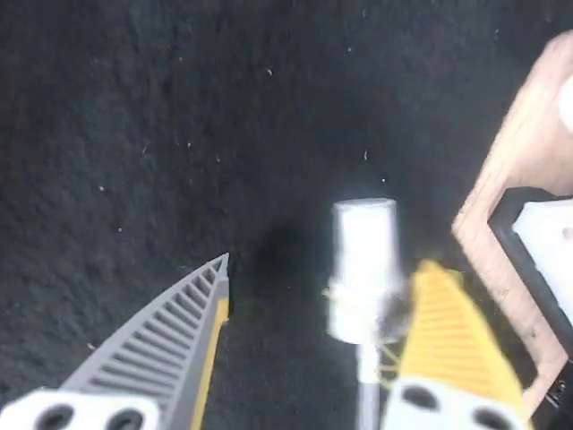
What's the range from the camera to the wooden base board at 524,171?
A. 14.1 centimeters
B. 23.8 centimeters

A

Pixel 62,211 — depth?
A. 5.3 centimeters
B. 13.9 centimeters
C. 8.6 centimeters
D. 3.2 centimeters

B

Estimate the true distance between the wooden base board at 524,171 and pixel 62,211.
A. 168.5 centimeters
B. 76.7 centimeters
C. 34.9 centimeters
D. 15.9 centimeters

D

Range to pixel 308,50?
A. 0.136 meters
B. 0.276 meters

A

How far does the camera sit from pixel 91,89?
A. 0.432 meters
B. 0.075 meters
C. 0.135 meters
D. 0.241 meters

C

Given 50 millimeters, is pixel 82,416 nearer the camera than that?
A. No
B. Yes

A

